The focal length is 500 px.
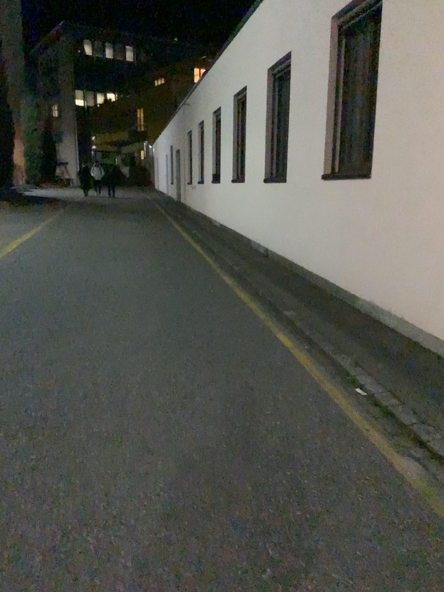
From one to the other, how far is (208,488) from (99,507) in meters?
0.48

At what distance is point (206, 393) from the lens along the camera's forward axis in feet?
10.6

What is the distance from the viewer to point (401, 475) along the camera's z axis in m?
2.43

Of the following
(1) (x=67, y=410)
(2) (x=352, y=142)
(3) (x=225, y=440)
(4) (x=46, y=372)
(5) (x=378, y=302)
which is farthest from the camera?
(2) (x=352, y=142)

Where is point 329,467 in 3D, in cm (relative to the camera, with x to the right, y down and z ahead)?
(53, 85, 246)

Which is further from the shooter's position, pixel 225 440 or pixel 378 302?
pixel 378 302

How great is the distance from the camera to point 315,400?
319cm

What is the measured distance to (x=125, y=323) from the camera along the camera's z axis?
14.9 ft

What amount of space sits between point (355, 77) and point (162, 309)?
9.92 feet

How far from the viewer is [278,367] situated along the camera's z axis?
146 inches

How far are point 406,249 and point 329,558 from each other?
2.87 meters

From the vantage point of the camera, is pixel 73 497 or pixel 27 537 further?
pixel 73 497

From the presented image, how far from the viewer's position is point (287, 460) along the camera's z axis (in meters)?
2.50

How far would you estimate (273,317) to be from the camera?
4.91m

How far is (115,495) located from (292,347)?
2.26m

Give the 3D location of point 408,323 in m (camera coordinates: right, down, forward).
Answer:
(1.57, 0.23, 4.18)

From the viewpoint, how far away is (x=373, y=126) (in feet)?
14.9

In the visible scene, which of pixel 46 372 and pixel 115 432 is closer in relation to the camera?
pixel 115 432

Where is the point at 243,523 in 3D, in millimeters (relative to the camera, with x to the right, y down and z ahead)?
(88, 933, 2046)

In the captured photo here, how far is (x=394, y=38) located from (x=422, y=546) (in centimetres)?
391

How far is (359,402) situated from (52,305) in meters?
3.20

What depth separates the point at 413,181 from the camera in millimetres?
3987

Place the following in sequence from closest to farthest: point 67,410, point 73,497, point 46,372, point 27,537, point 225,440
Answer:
point 27,537 → point 73,497 → point 225,440 → point 67,410 → point 46,372
